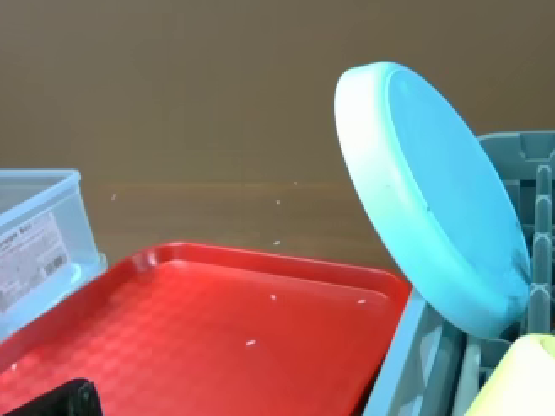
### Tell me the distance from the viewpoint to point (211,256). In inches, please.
21

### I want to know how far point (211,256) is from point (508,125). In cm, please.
33

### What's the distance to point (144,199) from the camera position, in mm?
743

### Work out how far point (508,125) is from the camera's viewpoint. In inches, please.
22

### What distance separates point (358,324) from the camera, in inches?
16

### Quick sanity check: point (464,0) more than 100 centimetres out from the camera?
no

